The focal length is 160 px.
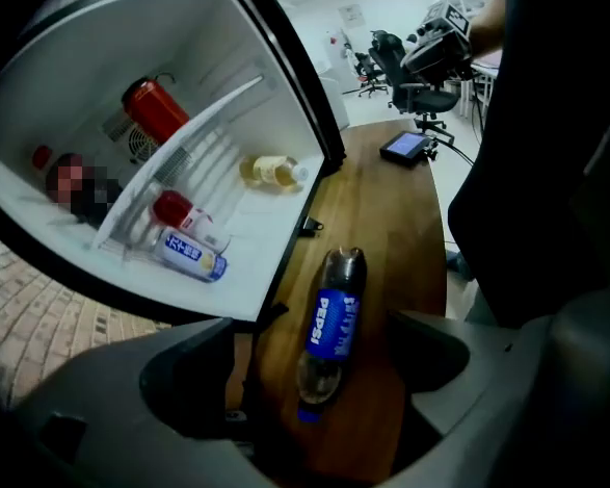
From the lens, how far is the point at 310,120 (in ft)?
0.93

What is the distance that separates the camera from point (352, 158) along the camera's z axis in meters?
0.38

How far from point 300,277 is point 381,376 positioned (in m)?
0.19

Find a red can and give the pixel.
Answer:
(152,108)

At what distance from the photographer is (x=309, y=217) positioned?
0.31m

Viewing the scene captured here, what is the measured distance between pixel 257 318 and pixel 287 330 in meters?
0.06

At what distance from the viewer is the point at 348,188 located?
13.06 inches

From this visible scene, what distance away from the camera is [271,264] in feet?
0.77

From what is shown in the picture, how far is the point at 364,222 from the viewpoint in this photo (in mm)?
278

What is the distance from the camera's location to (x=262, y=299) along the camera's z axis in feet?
0.70

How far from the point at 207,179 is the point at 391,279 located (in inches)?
16.19

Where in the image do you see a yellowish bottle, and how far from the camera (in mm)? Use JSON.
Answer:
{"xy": [270, 172], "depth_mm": 297}

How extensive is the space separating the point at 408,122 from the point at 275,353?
2.242ft

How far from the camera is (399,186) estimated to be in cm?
28.1

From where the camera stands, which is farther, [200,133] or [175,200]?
[200,133]

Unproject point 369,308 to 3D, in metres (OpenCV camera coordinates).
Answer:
(0.092, 0.093, 0.207)

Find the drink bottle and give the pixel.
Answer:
(332, 324)

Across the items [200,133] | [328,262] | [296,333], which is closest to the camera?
[328,262]

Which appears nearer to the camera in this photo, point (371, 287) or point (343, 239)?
point (371, 287)

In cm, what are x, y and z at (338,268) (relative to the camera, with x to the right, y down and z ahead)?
(3.9, 3.0, 18.1)

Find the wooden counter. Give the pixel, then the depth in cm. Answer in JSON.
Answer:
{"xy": [393, 209], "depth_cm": 26.4}
